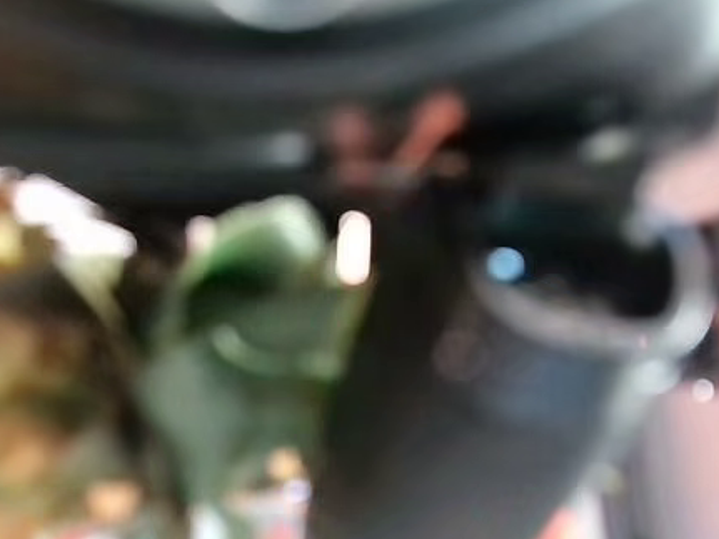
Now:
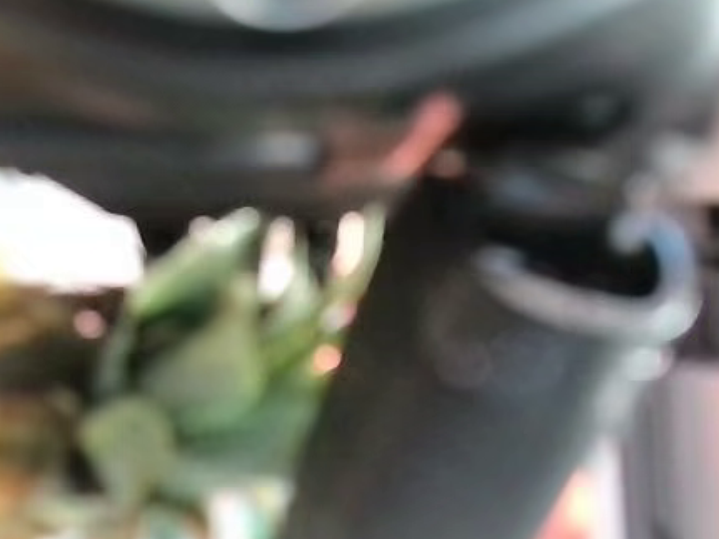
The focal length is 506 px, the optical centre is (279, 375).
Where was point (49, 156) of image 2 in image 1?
on the gripper
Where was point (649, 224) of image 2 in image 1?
on the gripper
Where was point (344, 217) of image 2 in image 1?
on the gripper
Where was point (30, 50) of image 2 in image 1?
on the gripper
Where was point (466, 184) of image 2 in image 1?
on the gripper
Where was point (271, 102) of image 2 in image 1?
on the gripper
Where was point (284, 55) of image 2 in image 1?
on the gripper
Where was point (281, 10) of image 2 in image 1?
on the gripper
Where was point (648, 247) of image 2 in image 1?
on the gripper
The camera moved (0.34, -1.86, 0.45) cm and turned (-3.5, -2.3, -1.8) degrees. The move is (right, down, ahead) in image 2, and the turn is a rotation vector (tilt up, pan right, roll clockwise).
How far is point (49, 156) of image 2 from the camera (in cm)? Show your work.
In image 1: it moves with the camera, so can't triangulate
Estimated depth ≈ 5.5 cm
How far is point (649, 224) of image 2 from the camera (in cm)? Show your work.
In image 1: it moves with the camera, so can't triangulate
Estimated depth ≈ 5.1 cm
